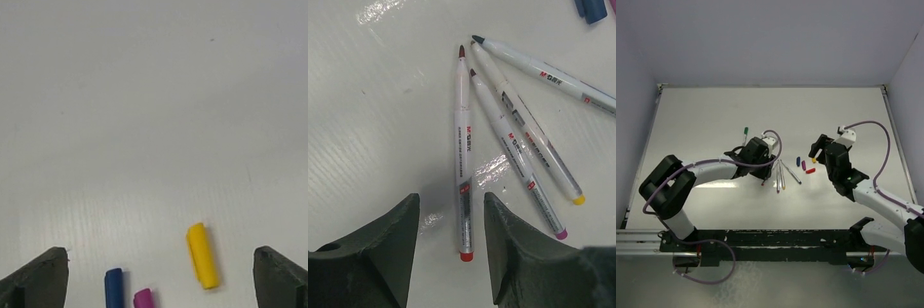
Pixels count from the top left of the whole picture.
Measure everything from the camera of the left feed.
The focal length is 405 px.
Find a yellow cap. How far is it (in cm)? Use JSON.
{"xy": [202, 256], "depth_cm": 25.5}
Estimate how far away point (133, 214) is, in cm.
28.8
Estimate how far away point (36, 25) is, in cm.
36.7
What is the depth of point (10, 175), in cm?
33.5
